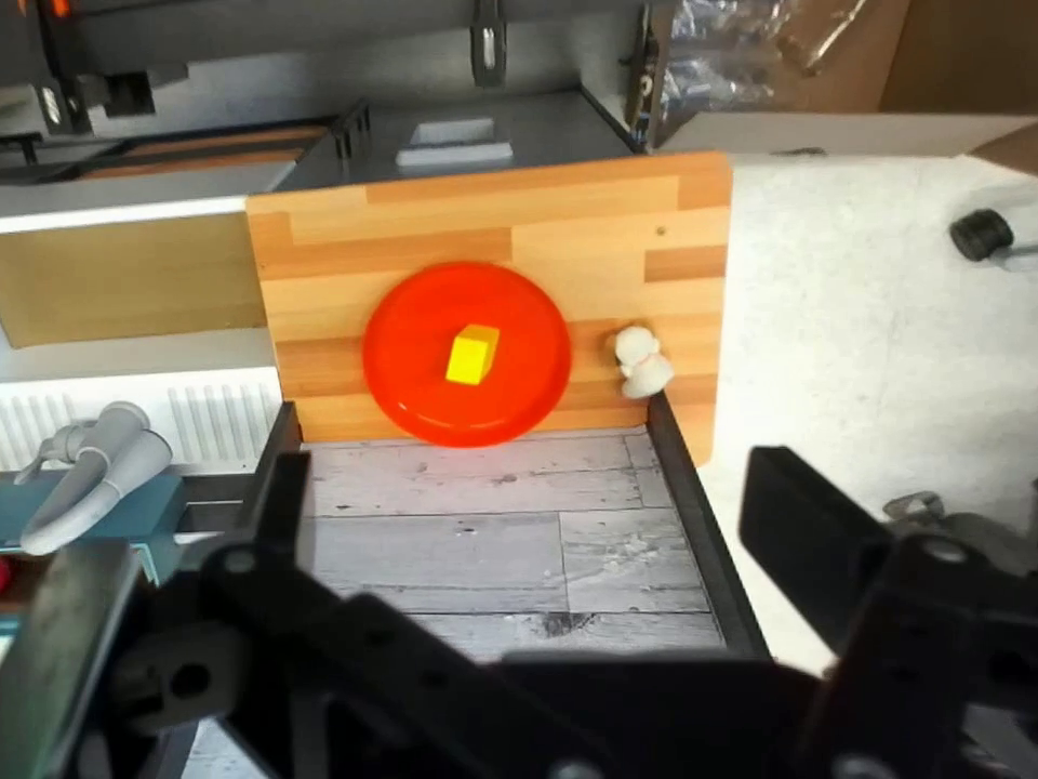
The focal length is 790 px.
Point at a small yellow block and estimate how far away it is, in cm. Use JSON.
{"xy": [477, 342], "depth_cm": 67.3}
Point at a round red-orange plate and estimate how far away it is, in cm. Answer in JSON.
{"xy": [463, 293], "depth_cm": 69.1}
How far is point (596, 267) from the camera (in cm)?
67.0
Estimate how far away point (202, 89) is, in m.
1.17
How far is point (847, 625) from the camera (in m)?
0.13
